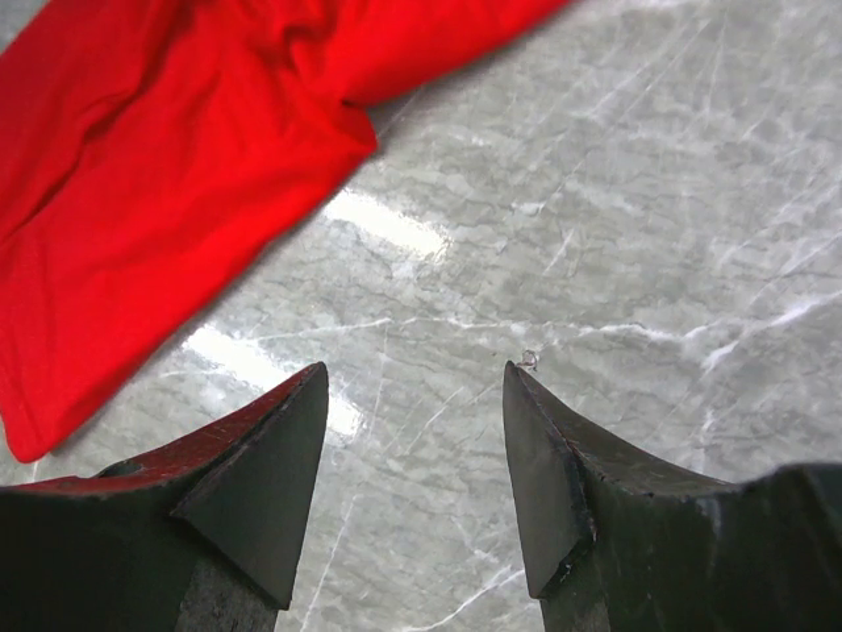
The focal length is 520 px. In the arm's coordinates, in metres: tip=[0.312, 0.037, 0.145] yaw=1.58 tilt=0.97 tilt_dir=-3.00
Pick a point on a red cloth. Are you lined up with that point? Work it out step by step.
Red cloth: at (174, 131)
Spot straight below the gripper: (472, 366)
Gap right in the picture ≈ -0.186 m
Gap up in the picture ≈ 0.145 m
Picture right, in the arm's axes = (cos(yaw), sin(yaw)) = (cos(1.58), sin(1.58)) = (-0.009, 1.000)
Picture up, in the arm's axes = (-sin(yaw), cos(yaw)) = (-1.000, -0.009)
Move = gap right × picture right + gap up × picture up = -0.186 × (-0.009, 1.000) + 0.145 × (-1.000, -0.009) = (-0.143, -0.187) m
New position = tip + move = (0.312, 0.037) + (-0.143, -0.187) = (0.169, -0.150) m
Length of the move = √((-0.143)² + (-0.187)²) = 0.235 m
Lined up (within 0.02 m)? 0.235 ≥ 0.02, so no
